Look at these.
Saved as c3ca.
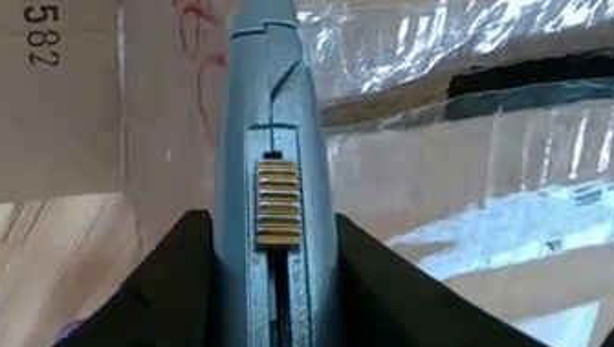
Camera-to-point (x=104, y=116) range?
24.8 centimeters
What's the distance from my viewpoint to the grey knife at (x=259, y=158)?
8.1 centimeters
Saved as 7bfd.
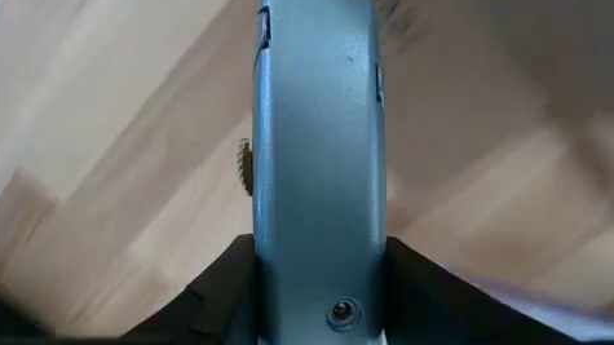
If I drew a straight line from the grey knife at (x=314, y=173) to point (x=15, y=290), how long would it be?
25.1 centimeters
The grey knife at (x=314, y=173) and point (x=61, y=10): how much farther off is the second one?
11.2 centimeters
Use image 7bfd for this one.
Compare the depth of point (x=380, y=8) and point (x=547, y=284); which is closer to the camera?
point (x=380, y=8)
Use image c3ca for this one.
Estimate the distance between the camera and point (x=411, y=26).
15.2 centimeters
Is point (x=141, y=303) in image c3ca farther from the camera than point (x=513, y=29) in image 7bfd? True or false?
false
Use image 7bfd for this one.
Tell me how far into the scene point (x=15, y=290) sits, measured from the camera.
24.8 centimeters
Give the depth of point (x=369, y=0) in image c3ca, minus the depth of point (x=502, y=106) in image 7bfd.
-7.5 centimeters
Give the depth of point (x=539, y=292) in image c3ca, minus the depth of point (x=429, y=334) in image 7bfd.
13.8 centimeters
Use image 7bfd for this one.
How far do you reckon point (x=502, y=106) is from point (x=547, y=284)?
10.7 centimeters
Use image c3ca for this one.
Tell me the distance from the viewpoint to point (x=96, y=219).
26.5 centimeters
